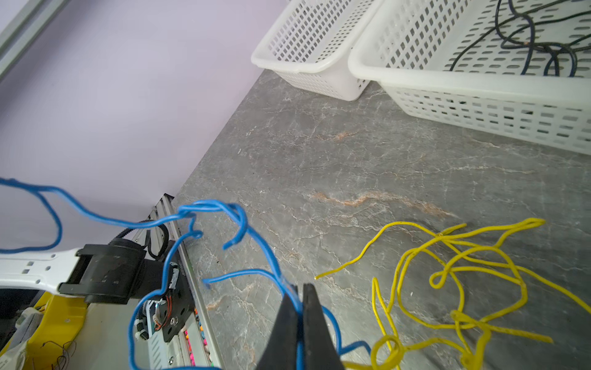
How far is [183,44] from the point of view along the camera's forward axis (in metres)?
0.552

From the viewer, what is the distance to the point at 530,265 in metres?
0.161

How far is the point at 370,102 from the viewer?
33.0 cm

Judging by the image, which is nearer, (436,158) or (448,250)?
(448,250)

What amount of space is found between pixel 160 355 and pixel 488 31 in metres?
0.652

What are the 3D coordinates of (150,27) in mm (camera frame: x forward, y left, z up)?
(504, 362, 341)

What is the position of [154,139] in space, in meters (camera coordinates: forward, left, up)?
(0.583, 0.407, 0.101)

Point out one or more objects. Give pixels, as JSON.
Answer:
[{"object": "yellow cable", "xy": [460, 317]}]

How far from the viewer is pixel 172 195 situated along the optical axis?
2.189 ft

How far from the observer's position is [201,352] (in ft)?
1.006

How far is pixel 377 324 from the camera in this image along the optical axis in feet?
0.654

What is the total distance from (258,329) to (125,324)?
1.283ft

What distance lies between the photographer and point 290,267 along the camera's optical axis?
0.923 ft

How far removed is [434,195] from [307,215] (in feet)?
0.523

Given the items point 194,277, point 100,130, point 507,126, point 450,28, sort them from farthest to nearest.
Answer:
point 100,130, point 194,277, point 450,28, point 507,126

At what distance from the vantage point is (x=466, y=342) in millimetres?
162

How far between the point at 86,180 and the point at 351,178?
26.08 inches

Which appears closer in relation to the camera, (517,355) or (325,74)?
(517,355)
